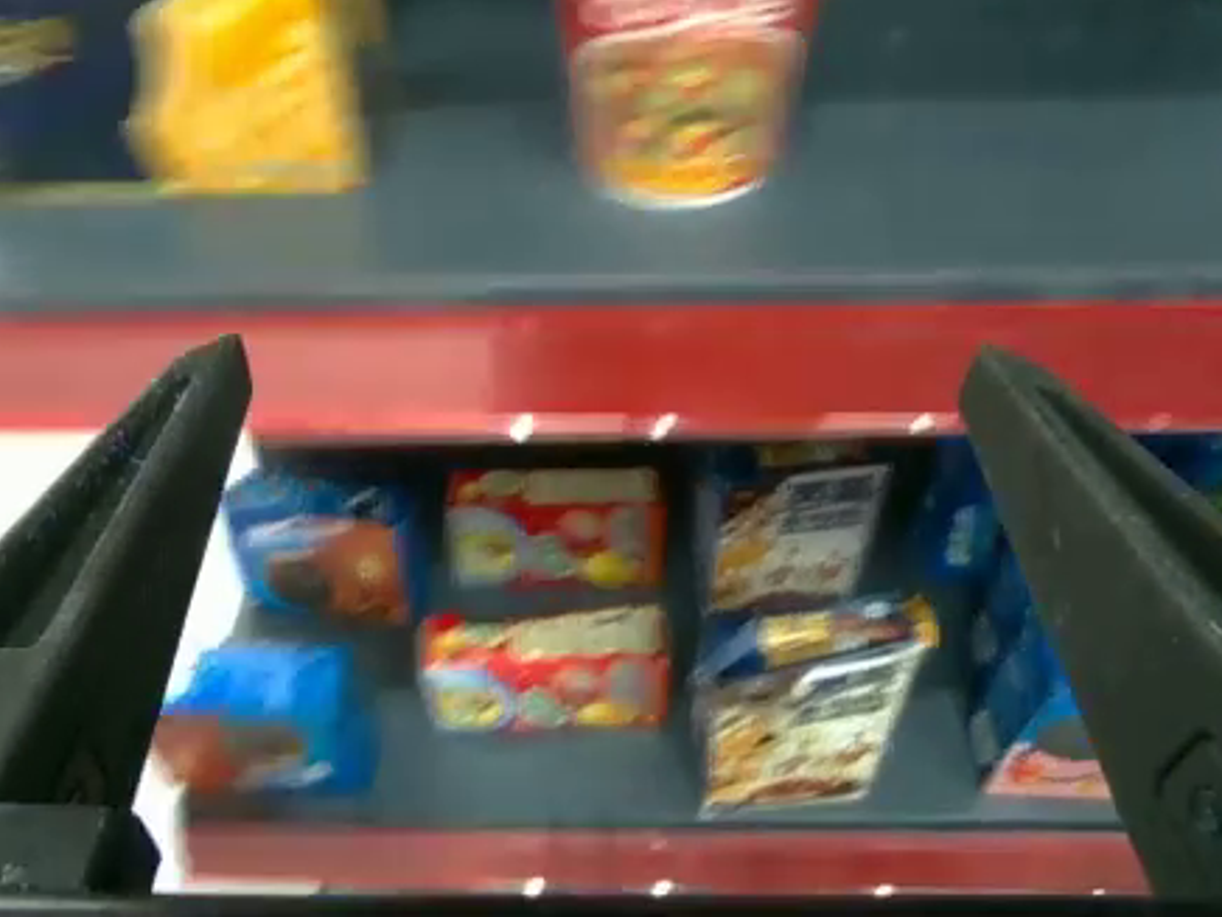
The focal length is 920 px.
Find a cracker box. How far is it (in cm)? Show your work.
Position in the image: (567, 668)
Edges: (421, 675), (668, 665)
Span in pixels = sqrt((668 - 421)^2 + (675 - 665)^2) = 247 px
True span ≈ 14.8 cm
Depth = focal length * true span / span in pixels = 920 * 14.8 / 247 = 55.1 cm
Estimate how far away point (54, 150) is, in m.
0.321
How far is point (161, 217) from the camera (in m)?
0.319
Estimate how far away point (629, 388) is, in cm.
28.5
